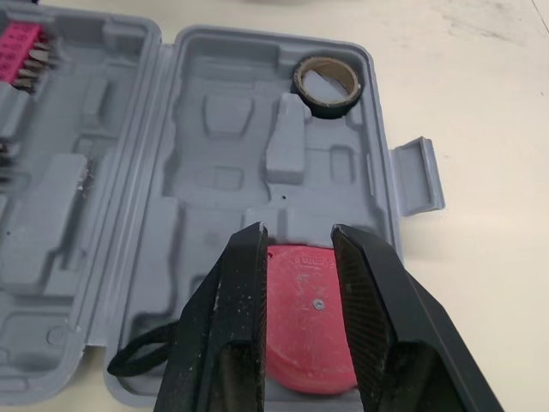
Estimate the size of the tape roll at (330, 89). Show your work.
Real size: about 4.3 cm
Edge pixels: (301, 60), (350, 109)
Size in the image = sqrt((350 - 301)^2 + (109 - 60)^2) = 69 px
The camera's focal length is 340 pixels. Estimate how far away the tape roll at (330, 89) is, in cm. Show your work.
Depth = focal length * real size / size in the image = 340 * 4.3 / 69 = 21.2 cm
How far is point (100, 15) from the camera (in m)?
0.192
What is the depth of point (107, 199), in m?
0.148
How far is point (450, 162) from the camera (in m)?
0.196
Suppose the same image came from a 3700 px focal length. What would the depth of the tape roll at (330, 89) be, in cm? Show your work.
Depth = focal length * real size / size in the image = 3700 * 4.3 / 69 = 230.6 cm
